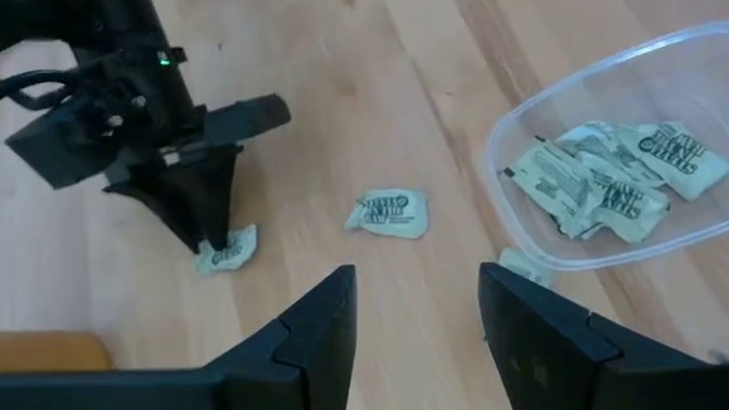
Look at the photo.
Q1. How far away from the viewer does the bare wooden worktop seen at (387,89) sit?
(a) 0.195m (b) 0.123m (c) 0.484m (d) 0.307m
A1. (d) 0.307m

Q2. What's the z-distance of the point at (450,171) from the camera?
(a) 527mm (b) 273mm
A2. (b) 273mm

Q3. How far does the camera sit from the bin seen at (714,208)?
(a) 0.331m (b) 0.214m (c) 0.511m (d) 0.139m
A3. (b) 0.214m

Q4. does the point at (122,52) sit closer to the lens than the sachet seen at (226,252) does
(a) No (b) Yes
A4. (b) Yes

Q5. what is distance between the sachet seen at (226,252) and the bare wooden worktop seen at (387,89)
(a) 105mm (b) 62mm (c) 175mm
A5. (c) 175mm

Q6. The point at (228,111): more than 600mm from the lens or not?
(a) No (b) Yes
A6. (a) No

